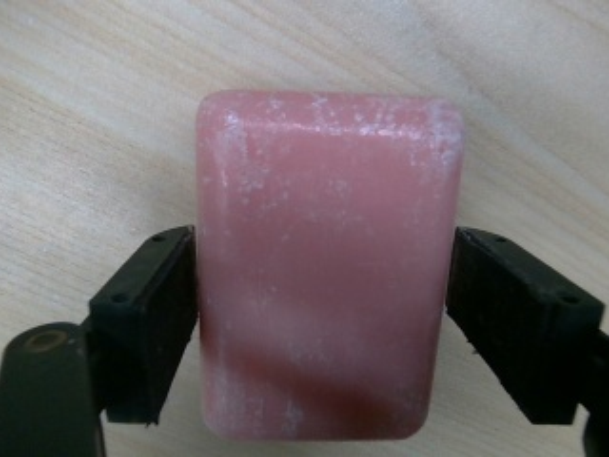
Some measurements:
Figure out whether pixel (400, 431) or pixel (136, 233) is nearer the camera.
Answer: pixel (400, 431)
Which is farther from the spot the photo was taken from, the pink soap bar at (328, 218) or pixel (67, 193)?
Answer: pixel (67, 193)
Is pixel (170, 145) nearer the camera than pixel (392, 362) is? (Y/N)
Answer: N
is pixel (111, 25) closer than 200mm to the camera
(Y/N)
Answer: Y
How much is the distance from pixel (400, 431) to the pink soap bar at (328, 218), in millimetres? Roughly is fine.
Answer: 48mm
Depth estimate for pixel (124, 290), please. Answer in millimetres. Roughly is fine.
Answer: 68mm
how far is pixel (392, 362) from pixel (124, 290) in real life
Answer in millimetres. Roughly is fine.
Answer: 53mm
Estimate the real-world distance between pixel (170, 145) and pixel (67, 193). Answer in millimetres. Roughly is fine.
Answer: 30mm
